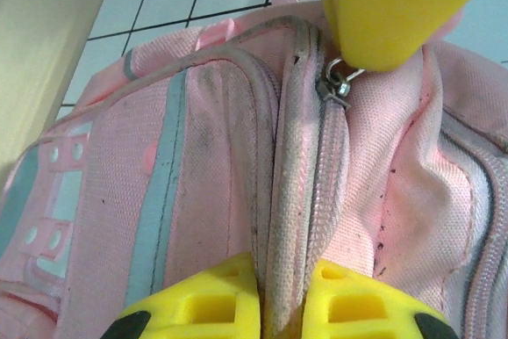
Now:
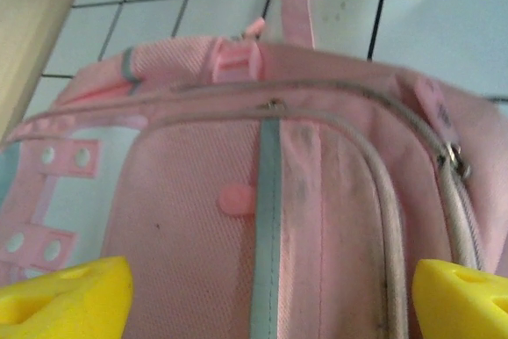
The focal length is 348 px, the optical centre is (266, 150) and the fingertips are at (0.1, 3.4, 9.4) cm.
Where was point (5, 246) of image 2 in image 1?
[24, 239]
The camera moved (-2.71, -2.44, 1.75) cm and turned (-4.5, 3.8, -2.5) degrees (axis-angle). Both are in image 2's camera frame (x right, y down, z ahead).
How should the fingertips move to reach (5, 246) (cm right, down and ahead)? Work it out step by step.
Same point in image 1: (24, 239)
Lens distortion: small
Without the rotation = (24, 239) rotated by (4.5, -3.8, 2.5) degrees = (-11, 203)
Disparity in y = 203 - 246 = -43 px
Pixels from centre = 203 - 150 = 53 px
Depth = (focal length · move down - pixels from centre · move ahead) / disparity = (348 · (-2.44) - 53 · 1.75) / (-43) = (-849.12 - 92.75) / (-43) = -941.87 / (-43) = 21.9 cm
Right of the camera ≈ -16.7 cm
Down from the camera ≈ 6.1 cm
Offset = (right, down, depth) - fingertips = (-16.7, 6.1, 21.9) - (0.1, 3.4, 9.4) = (-16.8, 2.7, 12.5) cm
Would the fingertips close on that exact spot? no
